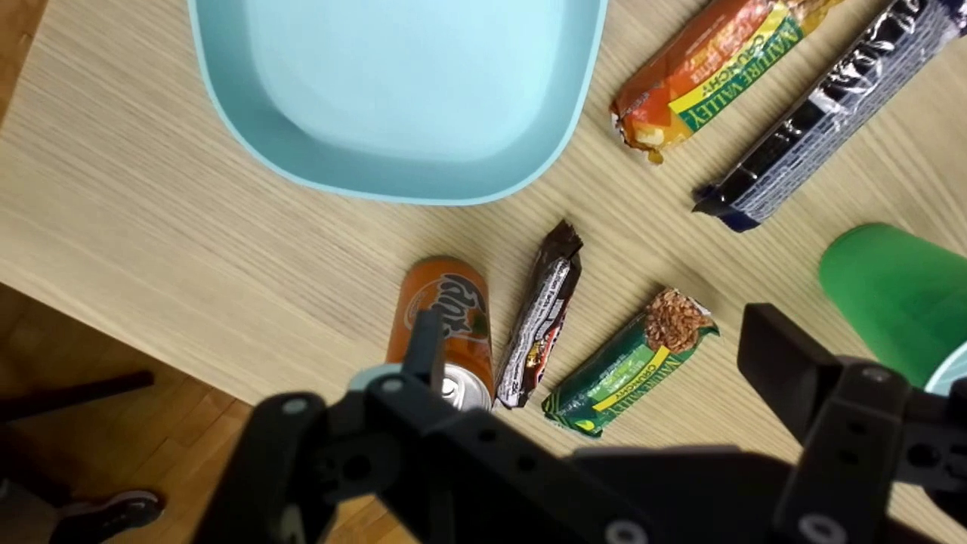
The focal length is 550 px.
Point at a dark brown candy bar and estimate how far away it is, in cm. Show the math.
Location: (539, 324)
Opposite edges: (520, 309), (563, 323)
Size in pixels = sqrt((563 - 520)**2 + (323 - 309)**2) = 45 px
True size ~ 2.9 cm
Distance = focal length * true size / size in pixels = 550 * 2.9 / 45 = 35.4 cm
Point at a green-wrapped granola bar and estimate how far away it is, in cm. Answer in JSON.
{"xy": [631, 375], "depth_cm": 36.2}
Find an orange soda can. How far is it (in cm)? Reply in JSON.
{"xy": [434, 299], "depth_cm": 30.7}
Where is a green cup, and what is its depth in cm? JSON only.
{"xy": [896, 295], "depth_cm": 30.3}
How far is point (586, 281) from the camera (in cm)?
35.6
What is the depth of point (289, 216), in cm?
33.1
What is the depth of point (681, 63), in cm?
27.0
